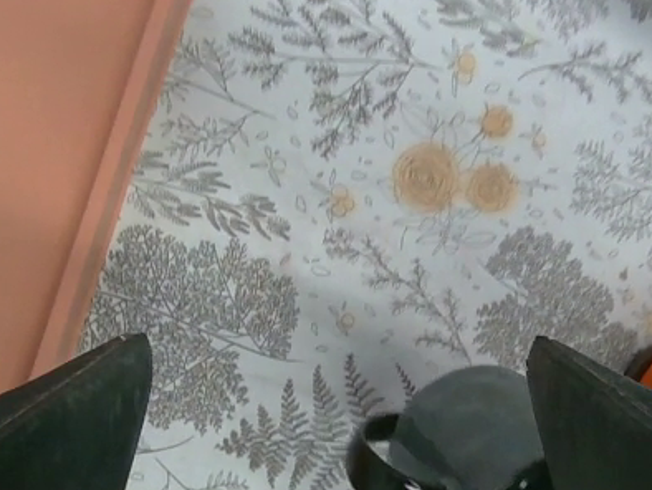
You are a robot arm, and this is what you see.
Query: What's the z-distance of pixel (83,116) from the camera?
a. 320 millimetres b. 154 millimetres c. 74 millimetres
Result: a
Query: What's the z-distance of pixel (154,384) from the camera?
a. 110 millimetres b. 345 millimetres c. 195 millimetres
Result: b
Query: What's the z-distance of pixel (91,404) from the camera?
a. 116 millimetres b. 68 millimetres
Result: a
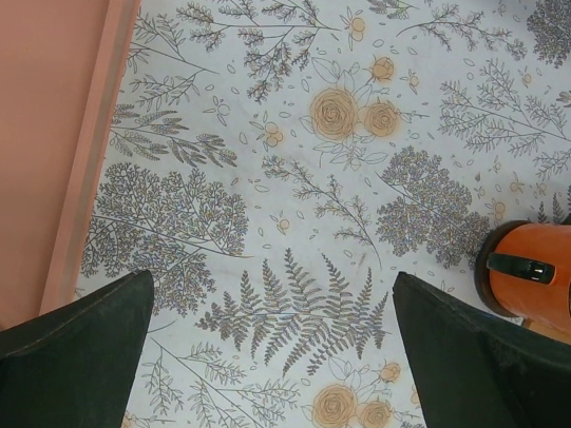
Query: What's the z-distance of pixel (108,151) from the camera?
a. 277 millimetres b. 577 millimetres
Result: a
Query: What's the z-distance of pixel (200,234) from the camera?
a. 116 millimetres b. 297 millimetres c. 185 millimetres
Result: b
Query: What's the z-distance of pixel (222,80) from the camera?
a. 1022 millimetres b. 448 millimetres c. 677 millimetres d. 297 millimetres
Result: d
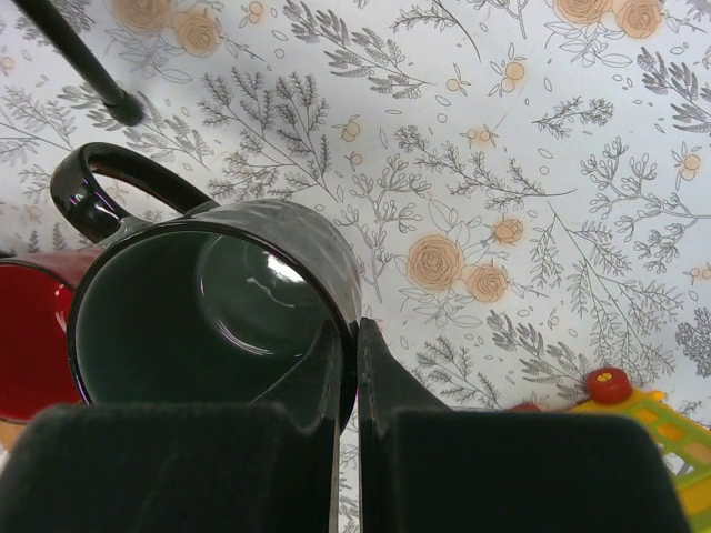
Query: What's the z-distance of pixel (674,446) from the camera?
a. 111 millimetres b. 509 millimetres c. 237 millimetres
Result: c
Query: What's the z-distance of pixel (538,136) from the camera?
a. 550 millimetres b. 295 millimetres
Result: b
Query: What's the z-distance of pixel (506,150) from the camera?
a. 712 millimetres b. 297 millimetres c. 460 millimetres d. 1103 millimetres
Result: b
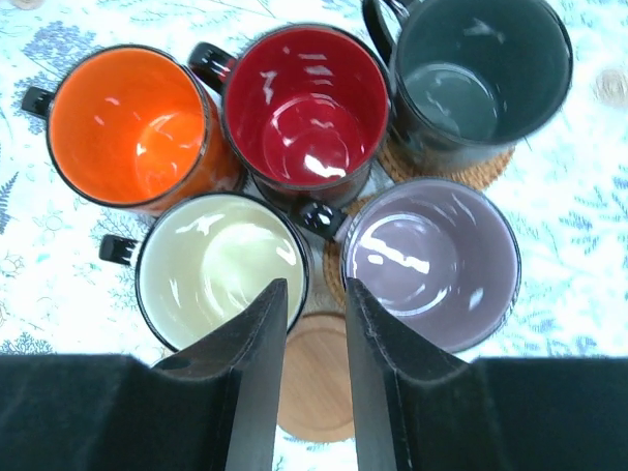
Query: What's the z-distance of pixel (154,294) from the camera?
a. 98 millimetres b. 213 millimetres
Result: b
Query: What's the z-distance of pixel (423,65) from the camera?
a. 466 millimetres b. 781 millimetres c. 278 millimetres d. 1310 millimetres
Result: c
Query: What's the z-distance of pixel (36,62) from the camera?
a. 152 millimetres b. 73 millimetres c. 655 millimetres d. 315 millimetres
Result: d
